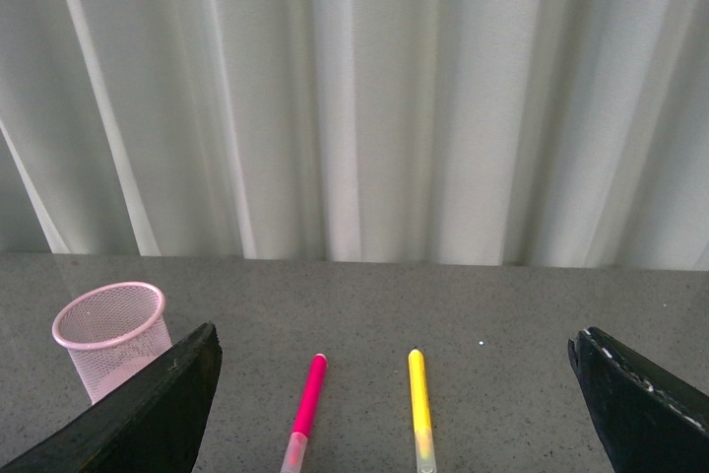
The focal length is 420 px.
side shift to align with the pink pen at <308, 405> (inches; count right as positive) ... -2.1
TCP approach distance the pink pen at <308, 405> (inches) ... 7.4
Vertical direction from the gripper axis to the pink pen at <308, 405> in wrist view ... down
